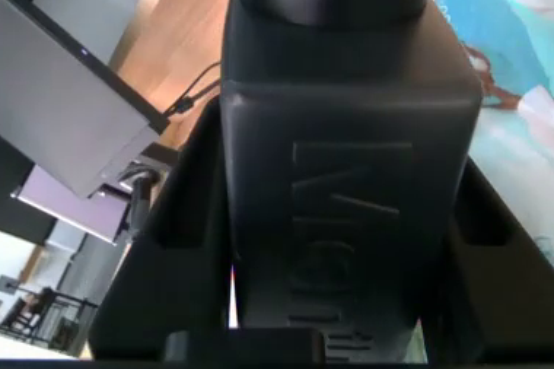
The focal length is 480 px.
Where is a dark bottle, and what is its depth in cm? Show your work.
Location: (352, 86)
Edge pixels: (222, 110), (477, 110)
Apparent span = 477 - 222 = 255 px
Real span ≈ 3.4 cm
Distance from the camera = focal length * real span / apparent span = 480 * 3.4 / 255 = 6.4 cm
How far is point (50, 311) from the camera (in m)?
3.522
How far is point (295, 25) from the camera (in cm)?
7.2
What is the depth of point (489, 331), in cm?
6.6
